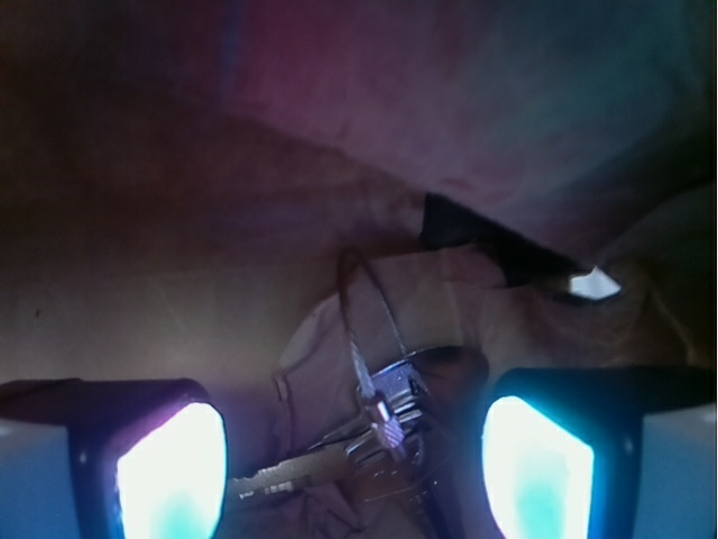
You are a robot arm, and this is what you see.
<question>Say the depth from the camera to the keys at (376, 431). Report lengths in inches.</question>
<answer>3.9 in</answer>
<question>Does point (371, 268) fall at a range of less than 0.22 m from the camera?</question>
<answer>yes</answer>
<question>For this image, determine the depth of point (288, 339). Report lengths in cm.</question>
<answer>10.1 cm</answer>
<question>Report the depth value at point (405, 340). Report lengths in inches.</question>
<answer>4.2 in</answer>
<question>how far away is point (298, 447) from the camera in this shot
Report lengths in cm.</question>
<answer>9.6 cm</answer>
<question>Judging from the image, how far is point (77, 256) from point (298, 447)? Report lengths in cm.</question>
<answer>7.5 cm</answer>
